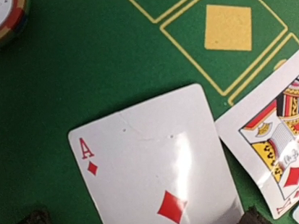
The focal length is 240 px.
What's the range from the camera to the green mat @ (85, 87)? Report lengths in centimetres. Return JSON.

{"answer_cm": 10.2}

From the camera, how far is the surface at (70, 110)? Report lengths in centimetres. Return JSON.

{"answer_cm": 10.1}

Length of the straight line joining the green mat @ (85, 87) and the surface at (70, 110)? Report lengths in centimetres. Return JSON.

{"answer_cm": 1.2}

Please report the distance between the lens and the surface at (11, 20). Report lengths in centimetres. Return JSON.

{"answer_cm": 9.4}

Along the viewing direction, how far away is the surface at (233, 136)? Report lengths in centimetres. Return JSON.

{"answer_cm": 10.1}

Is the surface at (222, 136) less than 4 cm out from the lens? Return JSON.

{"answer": false}

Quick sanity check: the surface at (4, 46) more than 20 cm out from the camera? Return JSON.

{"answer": false}

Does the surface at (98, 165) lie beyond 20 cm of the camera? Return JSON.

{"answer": false}

